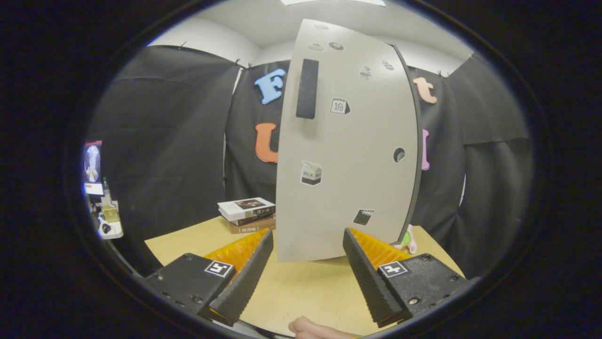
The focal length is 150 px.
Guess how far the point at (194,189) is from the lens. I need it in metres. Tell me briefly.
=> The point at (194,189) appears at a camera distance of 0.865 metres.
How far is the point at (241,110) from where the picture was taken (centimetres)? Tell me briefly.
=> The point at (241,110) sits 103.1 centimetres from the camera.
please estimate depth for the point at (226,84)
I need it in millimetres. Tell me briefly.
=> The point at (226,84) has a depth from the camera of 934 millimetres.
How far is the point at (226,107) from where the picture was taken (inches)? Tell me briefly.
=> Along the camera's viewing axis, the point at (226,107) is 39.4 inches out.
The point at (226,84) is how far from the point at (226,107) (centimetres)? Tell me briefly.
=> From the point at (226,107) to the point at (226,84) it is 24.8 centimetres.
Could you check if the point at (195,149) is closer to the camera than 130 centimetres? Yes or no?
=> yes
